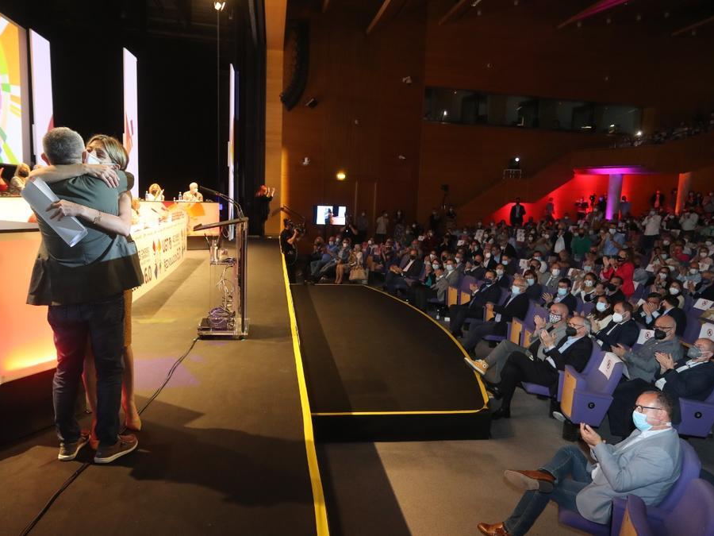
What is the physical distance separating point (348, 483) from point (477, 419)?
1.32m

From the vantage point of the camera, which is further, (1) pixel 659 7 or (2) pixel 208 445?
(1) pixel 659 7

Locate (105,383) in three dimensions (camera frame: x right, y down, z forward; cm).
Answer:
(-103, 47, 193)

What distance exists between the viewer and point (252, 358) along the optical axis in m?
3.62

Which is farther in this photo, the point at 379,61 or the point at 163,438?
the point at 379,61

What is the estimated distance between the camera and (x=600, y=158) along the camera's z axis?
17.4 m

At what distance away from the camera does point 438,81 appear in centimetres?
1699

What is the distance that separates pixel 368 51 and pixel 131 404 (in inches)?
633

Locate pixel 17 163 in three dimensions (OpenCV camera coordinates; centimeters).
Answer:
(-481, -148, 656)

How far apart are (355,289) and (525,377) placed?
14.8 feet

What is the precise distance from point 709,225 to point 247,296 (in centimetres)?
1110

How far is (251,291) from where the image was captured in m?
5.98

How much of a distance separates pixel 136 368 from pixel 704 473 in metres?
3.36

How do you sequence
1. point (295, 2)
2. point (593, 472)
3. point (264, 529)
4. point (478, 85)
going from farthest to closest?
point (478, 85), point (295, 2), point (593, 472), point (264, 529)

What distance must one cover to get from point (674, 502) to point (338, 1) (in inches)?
633

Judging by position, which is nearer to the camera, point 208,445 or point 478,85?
point 208,445

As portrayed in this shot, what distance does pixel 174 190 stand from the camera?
36.9 ft

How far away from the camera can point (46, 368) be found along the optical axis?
2.34m

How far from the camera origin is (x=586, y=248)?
1092 centimetres

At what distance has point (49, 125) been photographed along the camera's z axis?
740cm

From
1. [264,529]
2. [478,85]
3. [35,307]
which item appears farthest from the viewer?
[478,85]

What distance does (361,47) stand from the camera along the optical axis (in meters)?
16.2

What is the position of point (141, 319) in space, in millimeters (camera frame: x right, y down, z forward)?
(-2011, 480, 4393)
